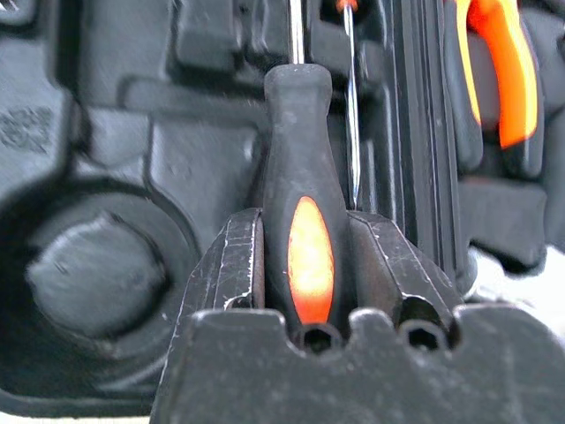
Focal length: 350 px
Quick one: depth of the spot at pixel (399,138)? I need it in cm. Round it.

13 cm

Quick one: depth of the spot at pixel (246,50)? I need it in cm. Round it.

12 cm

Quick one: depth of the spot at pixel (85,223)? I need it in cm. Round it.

10 cm

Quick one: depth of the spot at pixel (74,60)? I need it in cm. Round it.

11 cm

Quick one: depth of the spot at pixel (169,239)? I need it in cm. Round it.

11 cm

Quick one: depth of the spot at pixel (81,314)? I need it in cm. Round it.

9 cm

